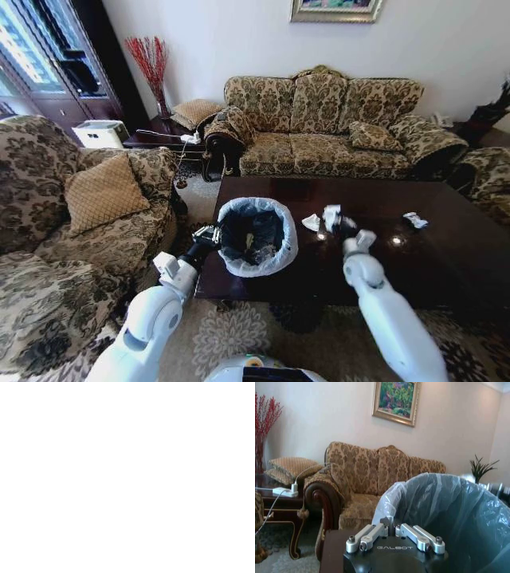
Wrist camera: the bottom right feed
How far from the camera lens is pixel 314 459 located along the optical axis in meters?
1.928

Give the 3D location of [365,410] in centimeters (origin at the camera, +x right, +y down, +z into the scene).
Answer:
(-29.9, -81.0, 207.7)

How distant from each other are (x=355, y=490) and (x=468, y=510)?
64.86 inches

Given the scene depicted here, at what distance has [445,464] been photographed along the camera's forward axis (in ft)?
8.809

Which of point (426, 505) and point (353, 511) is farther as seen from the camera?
point (353, 511)

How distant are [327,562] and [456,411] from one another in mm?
2930

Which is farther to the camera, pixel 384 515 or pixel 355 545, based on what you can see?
pixel 384 515

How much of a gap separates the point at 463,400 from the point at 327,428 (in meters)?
2.609

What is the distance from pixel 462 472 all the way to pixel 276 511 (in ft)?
10.274

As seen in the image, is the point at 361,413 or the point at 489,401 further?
the point at 489,401

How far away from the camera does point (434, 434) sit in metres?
2.515

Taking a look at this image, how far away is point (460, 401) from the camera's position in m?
2.584

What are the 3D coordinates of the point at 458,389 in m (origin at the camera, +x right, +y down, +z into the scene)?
(1.456, -1.302, 2.533)

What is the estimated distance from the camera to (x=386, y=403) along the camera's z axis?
84.91 inches

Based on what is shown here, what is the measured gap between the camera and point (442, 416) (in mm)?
2510

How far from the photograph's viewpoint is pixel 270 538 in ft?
4.650

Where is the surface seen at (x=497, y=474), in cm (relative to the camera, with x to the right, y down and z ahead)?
(251.1, -6.4, 285.6)

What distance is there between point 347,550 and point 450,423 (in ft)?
9.624

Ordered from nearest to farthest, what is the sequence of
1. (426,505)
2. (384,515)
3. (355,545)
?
(355,545) → (384,515) → (426,505)

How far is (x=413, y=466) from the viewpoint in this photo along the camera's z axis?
7.034 ft

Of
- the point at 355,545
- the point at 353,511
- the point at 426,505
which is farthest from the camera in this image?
the point at 353,511

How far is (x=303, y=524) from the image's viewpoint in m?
1.220

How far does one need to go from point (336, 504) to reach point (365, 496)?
50.9cm
